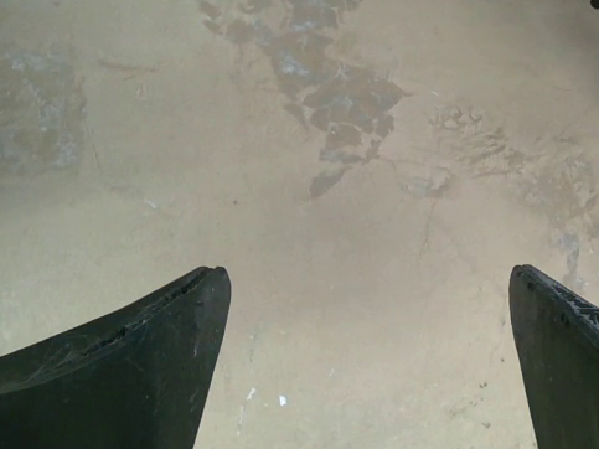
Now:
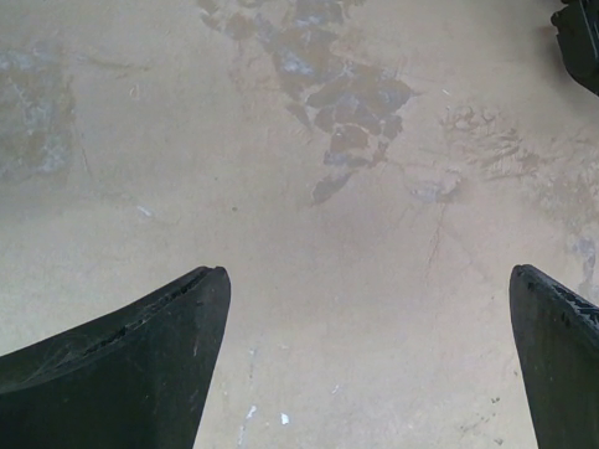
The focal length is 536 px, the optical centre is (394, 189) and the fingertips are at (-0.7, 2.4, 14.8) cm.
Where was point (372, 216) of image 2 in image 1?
[365, 210]
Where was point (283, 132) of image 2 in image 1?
[281, 130]
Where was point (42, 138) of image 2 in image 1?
[55, 135]
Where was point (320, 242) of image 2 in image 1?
[316, 234]
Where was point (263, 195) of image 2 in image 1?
[262, 189]
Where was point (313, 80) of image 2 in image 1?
[309, 81]
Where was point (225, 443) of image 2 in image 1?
[226, 423]
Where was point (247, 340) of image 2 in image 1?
[247, 325]
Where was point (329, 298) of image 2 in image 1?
[324, 287]
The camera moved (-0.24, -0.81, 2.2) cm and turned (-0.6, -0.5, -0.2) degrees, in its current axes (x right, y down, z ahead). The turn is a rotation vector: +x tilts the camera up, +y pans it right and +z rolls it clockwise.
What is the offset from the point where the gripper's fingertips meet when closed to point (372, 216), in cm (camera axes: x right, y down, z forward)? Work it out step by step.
Match in image 1: (365, 210)
Lens distortion: small
Corrected for the turn = (365, 210) rotated by (0.6, 0.5, 0.2) degrees = (370, 204)
Parallax in y = 204 - 216 = -12 px
Pixels from centre = 204 - 189 = 15 px
Depth = (focal length * move down - pixels from centre * move ahead) / parallax = (536 * (-0.81) - 15 * 2.2) / (-12) = (-434.16 - 33) / (-12) = -467.16 / (-12) = 38.9 cm
Right of the camera = (x - centre x) * depth / focal length = (372 - 394) * 38.9 / 536 = -1.6 cm
Down from the camera = (y - centre y) * depth / focal length = (216 - 189) * 38.9 / 536 = 2.0 cm
From the fingertips = (right, down, depth) - fingertips = (-1.6, 2.0, 38.9) - (-0.7, 2.4, 14.8) = (-0.9, -0.4, 24.1) cm
If I closed now, would that point be between the fingertips? no
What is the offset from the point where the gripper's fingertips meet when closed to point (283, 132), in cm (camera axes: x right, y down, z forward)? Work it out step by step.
Match in image 1: (281, 130)
Lens distortion: small
Corrected for the turn = (281, 130) rotated by (0.6, 0.5, 0.2) degrees = (286, 124)
Parallax in y = 124 - 132 = -8 px, too small to triangulate
Estimated depth ≈ 36.3 cm
Right of the camera = (x - centre x) * depth / focal length = (283 - 394) * 36.3 / 536 = -7.5 cm
Down from the camera = (y - centre y) * depth / focal length = (132 - 189) * 36.3 / 536 = -3.9 cm
From the fingertips = (right, down, depth) - fingertips = (-7.5, -3.9, 36.3) - (-0.7, 2.4, 14.8) = (-6.8, -6.3, 21.5) cm
If I closed now, would that point be between the fingertips? no
